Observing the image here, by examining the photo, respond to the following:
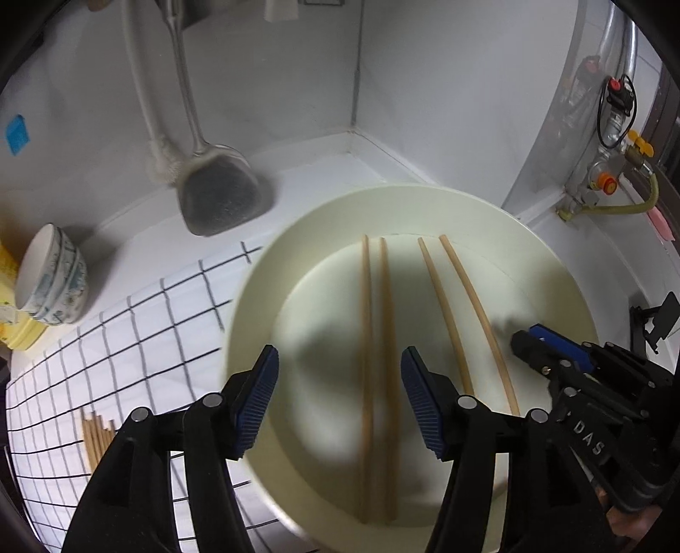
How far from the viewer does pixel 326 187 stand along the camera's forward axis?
1.087ft

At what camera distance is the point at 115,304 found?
202mm

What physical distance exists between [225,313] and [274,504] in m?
0.17

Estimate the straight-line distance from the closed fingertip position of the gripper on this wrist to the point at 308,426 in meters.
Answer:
0.07

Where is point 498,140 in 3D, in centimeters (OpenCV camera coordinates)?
(14.6, -13.2, 18.1)

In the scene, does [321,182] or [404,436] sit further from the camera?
[321,182]

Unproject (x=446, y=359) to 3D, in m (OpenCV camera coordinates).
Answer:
(0.084, 0.059, 0.187)

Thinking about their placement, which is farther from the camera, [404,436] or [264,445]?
[404,436]

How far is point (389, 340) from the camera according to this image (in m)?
0.20

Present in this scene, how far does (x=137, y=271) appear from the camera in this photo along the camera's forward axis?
0.25 metres

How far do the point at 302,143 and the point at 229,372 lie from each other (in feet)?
1.07

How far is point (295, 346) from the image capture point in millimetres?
190

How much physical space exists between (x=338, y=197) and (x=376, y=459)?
19.5 centimetres

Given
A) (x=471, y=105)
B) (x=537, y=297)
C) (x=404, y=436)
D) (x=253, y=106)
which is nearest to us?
(x=404, y=436)

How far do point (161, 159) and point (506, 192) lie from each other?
0.37 m

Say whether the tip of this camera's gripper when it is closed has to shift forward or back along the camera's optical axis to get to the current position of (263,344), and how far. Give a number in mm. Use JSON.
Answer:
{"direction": "forward", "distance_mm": 49}

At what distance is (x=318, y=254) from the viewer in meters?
0.22

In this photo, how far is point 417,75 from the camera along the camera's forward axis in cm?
21.2

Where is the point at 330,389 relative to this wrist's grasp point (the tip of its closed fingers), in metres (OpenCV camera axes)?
(-0.006, 0.039, 0.045)

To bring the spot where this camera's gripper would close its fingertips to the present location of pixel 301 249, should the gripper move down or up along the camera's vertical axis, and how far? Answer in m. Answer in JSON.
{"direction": "up", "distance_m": 0.062}

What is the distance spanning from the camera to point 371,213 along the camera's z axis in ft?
0.73

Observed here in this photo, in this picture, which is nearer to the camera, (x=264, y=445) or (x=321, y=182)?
(x=264, y=445)

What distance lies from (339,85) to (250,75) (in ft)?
0.43

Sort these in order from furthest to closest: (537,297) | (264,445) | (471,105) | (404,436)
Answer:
(537,297)
(471,105)
(404,436)
(264,445)

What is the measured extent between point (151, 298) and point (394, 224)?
0.826 ft

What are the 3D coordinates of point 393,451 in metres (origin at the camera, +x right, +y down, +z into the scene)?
(0.037, 0.116, 0.151)

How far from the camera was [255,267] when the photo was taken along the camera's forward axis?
0.522 ft
